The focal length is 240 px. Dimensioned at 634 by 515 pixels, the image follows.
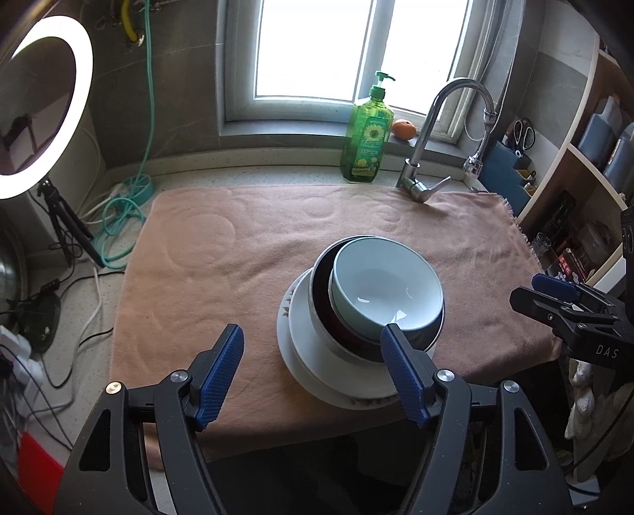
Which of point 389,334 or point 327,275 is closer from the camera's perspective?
point 389,334

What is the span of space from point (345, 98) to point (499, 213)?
20.41 inches

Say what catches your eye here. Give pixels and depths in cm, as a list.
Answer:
- salmon-pink terry towel (246, 253): 33.2 cm

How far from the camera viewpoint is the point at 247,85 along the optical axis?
47.2 centimetres

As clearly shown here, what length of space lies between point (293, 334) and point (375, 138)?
0.42 metres

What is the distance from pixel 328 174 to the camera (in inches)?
21.52

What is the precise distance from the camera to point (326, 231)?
1.238 ft

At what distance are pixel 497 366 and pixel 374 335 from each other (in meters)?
0.29

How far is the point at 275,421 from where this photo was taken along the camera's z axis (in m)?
0.21

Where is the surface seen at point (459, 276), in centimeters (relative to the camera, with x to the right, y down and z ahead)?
(24.8, 2.4, 36.1)

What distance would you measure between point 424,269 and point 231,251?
9.93 inches

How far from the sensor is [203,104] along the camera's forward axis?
0.40 meters

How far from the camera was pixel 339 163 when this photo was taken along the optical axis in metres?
0.56

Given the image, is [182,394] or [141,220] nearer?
[182,394]

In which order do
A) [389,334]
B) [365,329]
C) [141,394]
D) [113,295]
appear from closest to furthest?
[141,394] < [389,334] < [365,329] < [113,295]

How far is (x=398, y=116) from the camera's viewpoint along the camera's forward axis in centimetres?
63.1

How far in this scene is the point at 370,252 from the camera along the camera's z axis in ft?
0.72

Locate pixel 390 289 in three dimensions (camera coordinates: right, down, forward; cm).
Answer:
(6.9, 2.4, 20.9)
